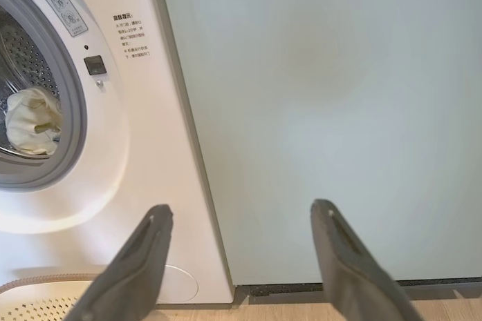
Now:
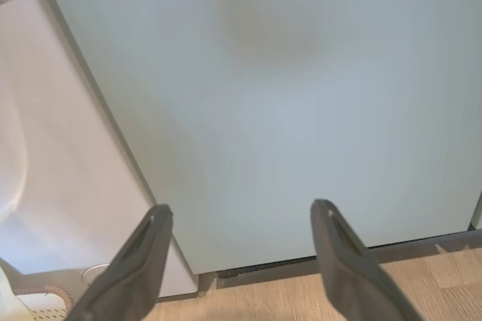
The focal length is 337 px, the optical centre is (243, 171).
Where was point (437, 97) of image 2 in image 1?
[455, 155]
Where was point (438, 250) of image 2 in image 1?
[455, 295]
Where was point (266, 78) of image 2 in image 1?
[319, 126]
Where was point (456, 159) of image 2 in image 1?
[471, 208]
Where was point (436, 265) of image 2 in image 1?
[453, 308]
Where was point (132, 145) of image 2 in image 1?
[208, 166]
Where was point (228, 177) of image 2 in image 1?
[277, 201]
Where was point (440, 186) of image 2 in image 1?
[457, 231]
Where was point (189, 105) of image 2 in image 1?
[257, 141]
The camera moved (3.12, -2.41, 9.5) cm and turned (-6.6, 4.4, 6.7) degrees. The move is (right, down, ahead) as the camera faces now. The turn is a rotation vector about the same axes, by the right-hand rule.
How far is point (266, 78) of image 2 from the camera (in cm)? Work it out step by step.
Match in image 1: (319, 126)
Lens distortion: small
With the camera's turn undone = (319, 126) rotated by (6.6, -4.4, -6.7) degrees = (286, 79)
Parallax in x = 286 - 266 = 20 px
Pixels from centre = 286 - 243 = 43 px
Depth = (focal length × move right - pixels from centre × move ahead) / parallax = (337 × 3.12 - 43 × 9.5) / 20 = (1051.44 - 408.5) / 20 = 642.94 / 20 = 32.1 cm
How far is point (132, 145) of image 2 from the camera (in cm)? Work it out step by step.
Match in image 1: (208, 166)
Lens distortion: small
With the camera's turn undone = (208, 166) rotated by (6.6, -4.4, -6.7) degrees = (179, 132)
Parallax in x = 179 - 132 = 47 px
Pixels from centre = 179 - 243 = -64 px
Depth = (focal length × move right - pixels from centre × move ahead) / parallax = (337 × 3.12 - (-64) × 9.5) / 47 = (1051.44 - (-608)) / 47 = 1659.44 / 47 = 35.3 cm
